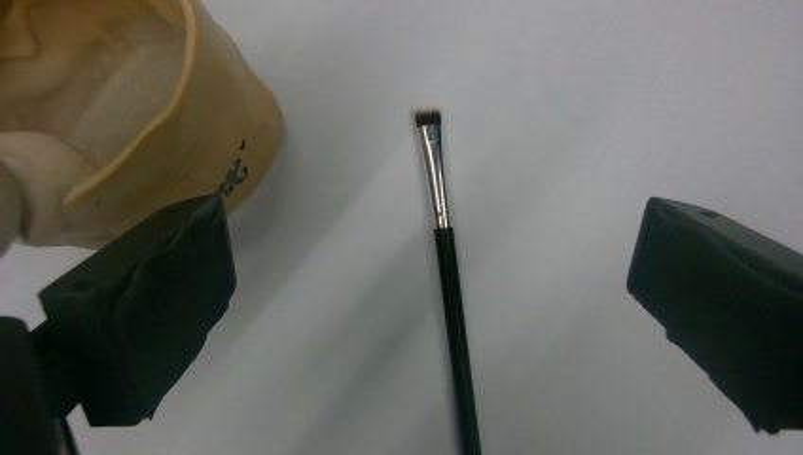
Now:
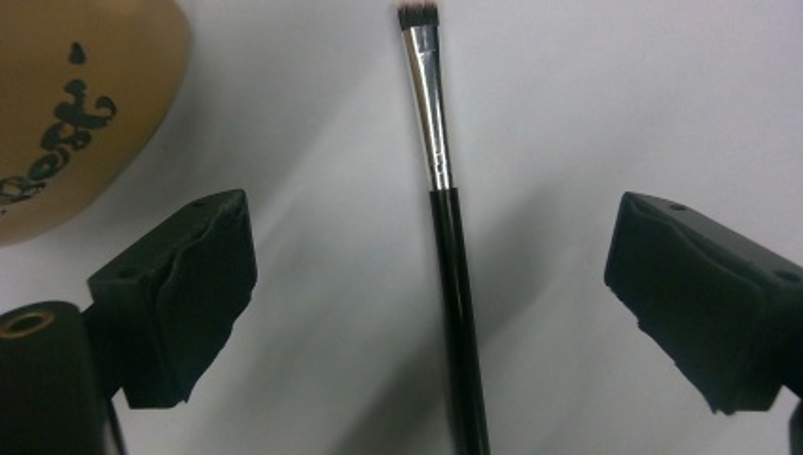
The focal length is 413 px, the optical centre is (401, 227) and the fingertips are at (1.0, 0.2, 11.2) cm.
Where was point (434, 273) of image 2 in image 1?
[437, 288]
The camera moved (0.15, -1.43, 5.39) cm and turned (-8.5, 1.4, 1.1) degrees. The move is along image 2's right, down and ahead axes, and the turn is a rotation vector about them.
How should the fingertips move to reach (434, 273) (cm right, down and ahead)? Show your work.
Match in image 1: (437, 288)
Lens distortion: small
With the camera's turn undone = (437, 288) rotated by (8.5, -1.4, -1.1) degrees = (427, 226)
Disparity in y = 226 - 273 = -47 px
Pixels from centre = 226 - 227 = -1 px
Depth = (focal length × move down - pixels from centre × move ahead) / disparity = (413 × (-1.43) - (-1) × 5.39) / (-47) = (-590.59 - (-5.39)) / (-47) = -585.2 / (-47) = 12.5 cm
Right of the camera = (x - centre x) × depth / focal length = (434 - 401) × 12.5 / 413 = 1.0 cm
Down from the camera = (y - centre y) × depth / focal length = (273 - 227) × 12.5 / 413 = 1.4 cm
From the fingertips = (right, down, depth) - fingertips = (1.0, 1.4, 12.5) - (1.0, 0.2, 11.2) = (0.0, 1.2, 1.3) cm
Between the fingers? maybe
